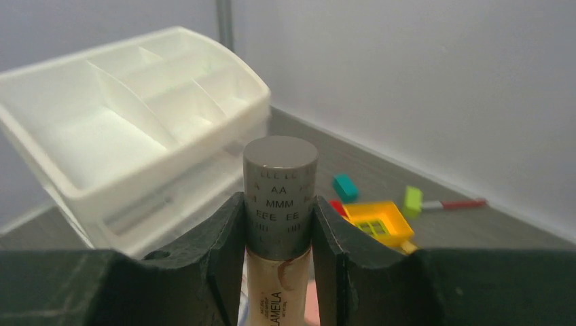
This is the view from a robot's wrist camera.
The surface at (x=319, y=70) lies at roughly 643 mm from the camera.
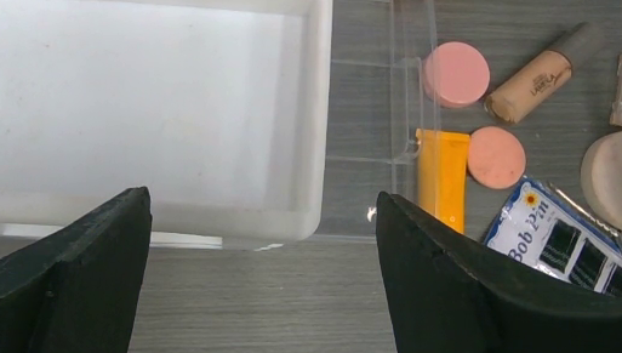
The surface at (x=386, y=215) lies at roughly 137 mm from the camera.
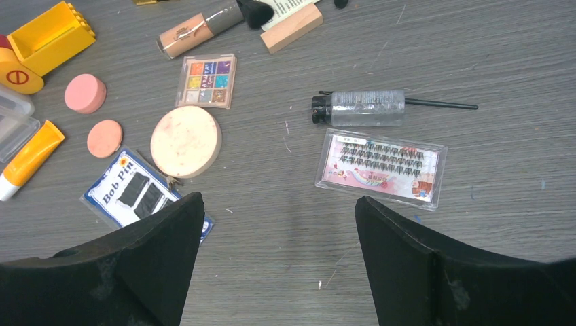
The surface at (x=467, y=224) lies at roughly 273 mm from the camera.
